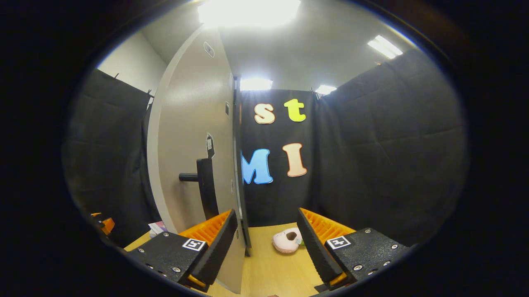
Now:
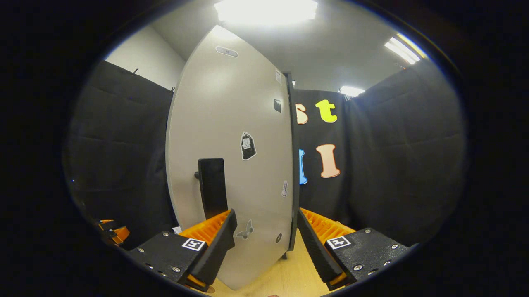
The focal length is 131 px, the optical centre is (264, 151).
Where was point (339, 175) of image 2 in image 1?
[306, 174]
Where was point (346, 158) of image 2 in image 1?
[314, 157]
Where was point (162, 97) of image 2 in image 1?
[139, 100]
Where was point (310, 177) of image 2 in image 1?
[275, 176]
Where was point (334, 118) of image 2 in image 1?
[303, 117]
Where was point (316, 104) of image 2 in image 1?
[285, 104]
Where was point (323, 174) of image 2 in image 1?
[289, 173]
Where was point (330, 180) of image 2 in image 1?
[297, 179]
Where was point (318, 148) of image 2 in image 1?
[284, 147]
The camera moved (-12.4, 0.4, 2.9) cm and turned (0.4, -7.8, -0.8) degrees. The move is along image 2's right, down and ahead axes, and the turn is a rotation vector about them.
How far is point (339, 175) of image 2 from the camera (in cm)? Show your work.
Same point in image 1: (306, 174)
Lens distortion: too large to triangulate
Estimated depth ≈ 87.3 cm
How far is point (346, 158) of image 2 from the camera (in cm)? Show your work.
Same point in image 1: (314, 157)
Lens distortion: too large to triangulate
Estimated depth ≈ 89.4 cm
